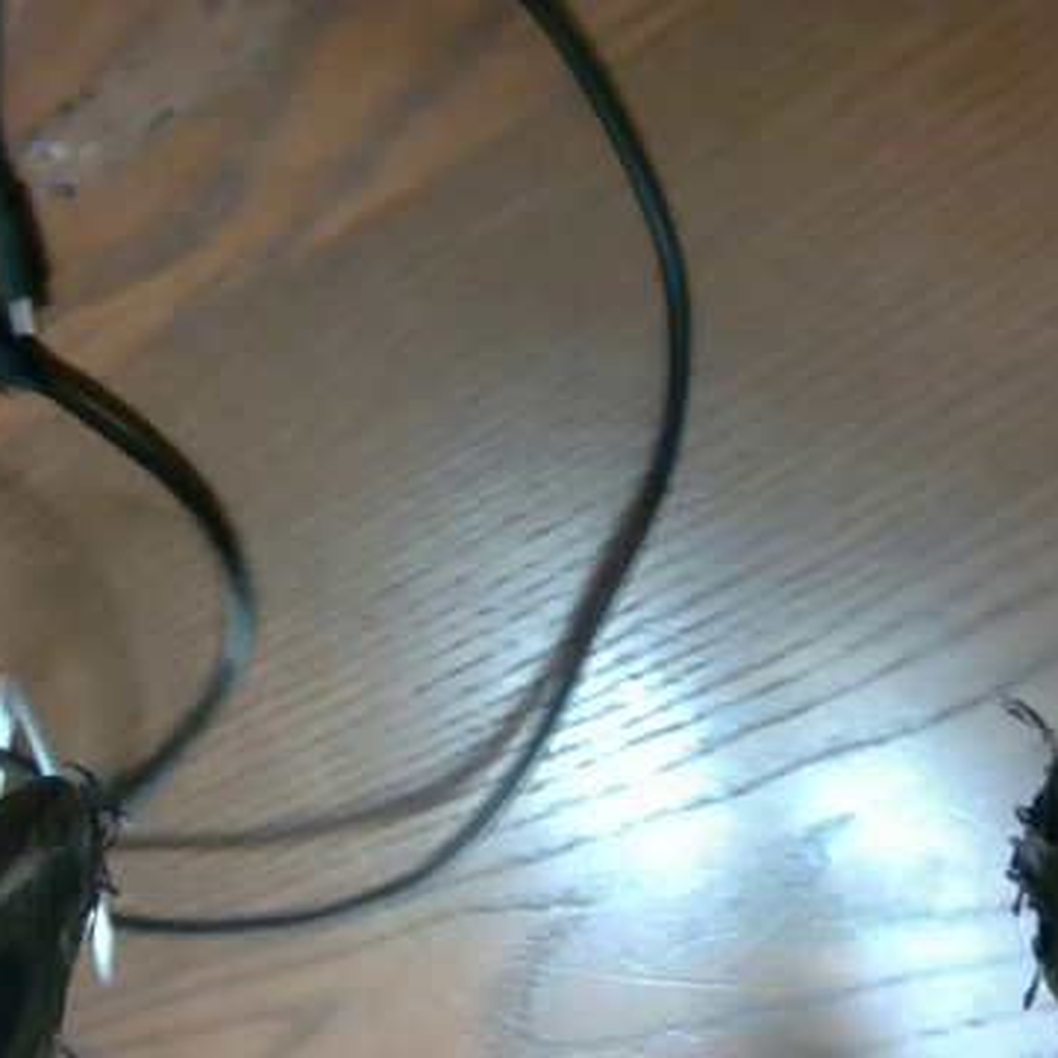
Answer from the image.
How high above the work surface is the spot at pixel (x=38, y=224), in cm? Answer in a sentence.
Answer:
Its height is 0.0 cm.
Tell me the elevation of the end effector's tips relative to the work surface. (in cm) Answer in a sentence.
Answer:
The tips are 13.0 cm up.
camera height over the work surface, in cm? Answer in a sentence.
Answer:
The camera is at 20.7 cm.
